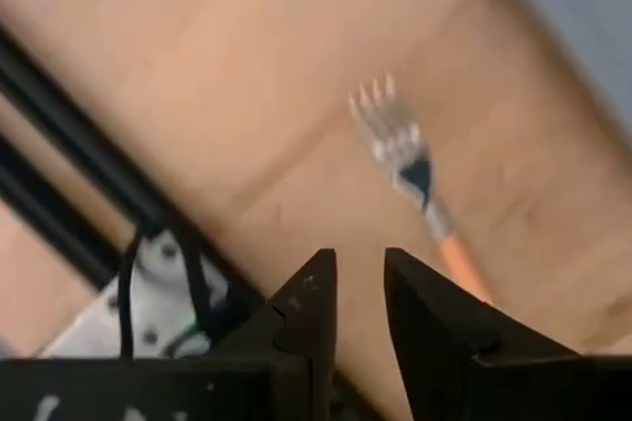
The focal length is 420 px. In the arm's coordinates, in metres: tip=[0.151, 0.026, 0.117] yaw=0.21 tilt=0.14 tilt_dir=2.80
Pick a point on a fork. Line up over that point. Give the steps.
Fork: at (408, 163)
Spot straight below the gripper: (374, 158)
Offset right in the image ≈ 0.020 m
Offset up in the image ≈ -0.002 m
Image right, in the arm's axes = (cos(yaw), sin(yaw)) = (cos(0.21), sin(0.21)) = (0.978, 0.208)
Image up, in the arm's axes = (-sin(yaw), cos(yaw)) = (-0.208, 0.978)
Move = offset right × image right + offset up × image up = 0.020 × (0.978, 0.208) + (-0.002) × (-0.208, 0.978) = (0.020, 0.002) m
Goal = tip + move = (0.151, 0.026) + (0.020, 0.002) = (0.171, 0.028) m
Distance to move = √(0.020² + 0.002²) = 0.02010 m
Already lined up (within 0.02 m)? 0.02010 ≥ 0.02, so no
